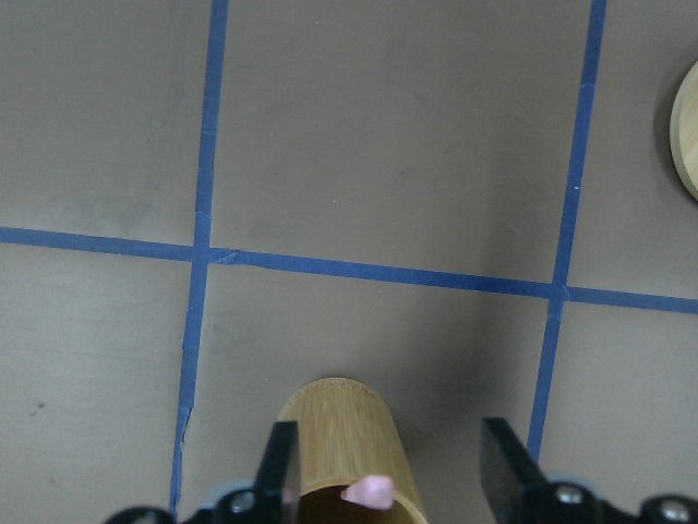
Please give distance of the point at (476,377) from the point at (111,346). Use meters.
0.239
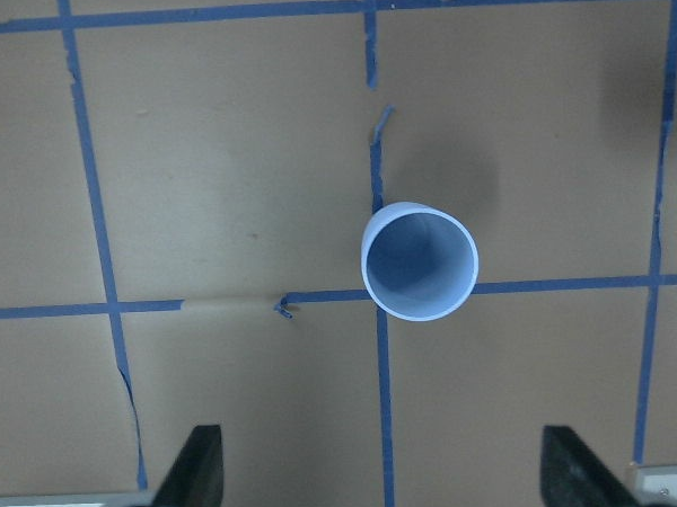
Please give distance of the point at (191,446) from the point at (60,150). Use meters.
0.384
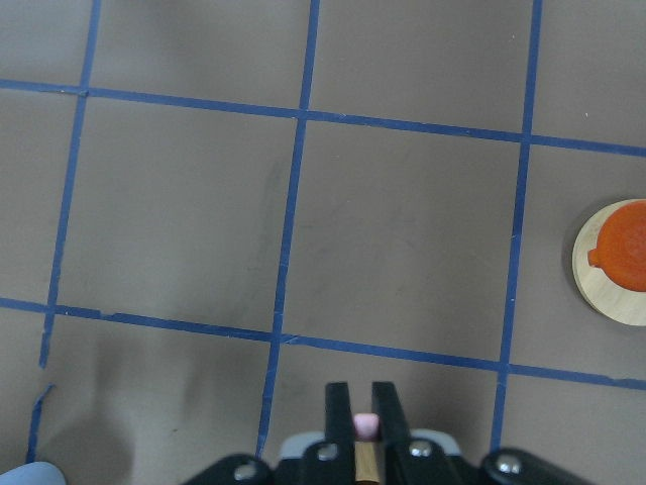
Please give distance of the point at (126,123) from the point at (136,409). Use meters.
0.304
